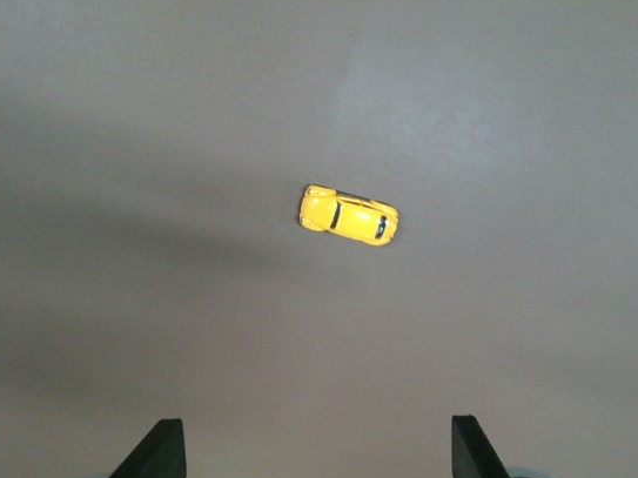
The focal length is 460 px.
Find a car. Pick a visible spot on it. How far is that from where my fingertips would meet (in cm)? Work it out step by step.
Where the fingertips would meet: pixel (319, 423), depth: about 16.4 cm
Car: pixel (347, 215), depth: about 46.5 cm
Ahead = object depth - fingertip depth = 46.5 - 16.4 = 30.1 cm
Right of the fingertips: about 0.9 cm
Down from the fingertips: about -10.3 cm
Straight-line distance = sqrt(ahead^2 + right^2 + down^2) = sqrt(30.1^2 + 0.9^2 + (-10.3)^2) = 31.8 cm
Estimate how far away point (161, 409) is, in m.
0.546
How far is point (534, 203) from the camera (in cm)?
51.1
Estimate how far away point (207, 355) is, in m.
0.533
